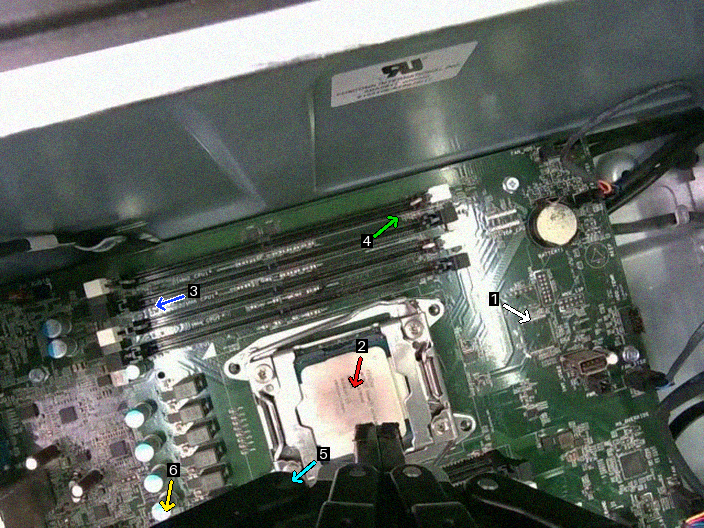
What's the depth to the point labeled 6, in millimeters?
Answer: Roughly 190 millimetres.
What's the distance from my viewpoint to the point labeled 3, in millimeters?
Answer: Approximately 192 millimetres.
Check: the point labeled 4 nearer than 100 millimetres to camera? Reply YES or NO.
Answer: NO.
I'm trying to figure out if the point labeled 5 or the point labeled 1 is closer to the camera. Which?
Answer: It's the point labeled 5.
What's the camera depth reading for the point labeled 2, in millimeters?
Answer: About 193 millimetres from the camera.
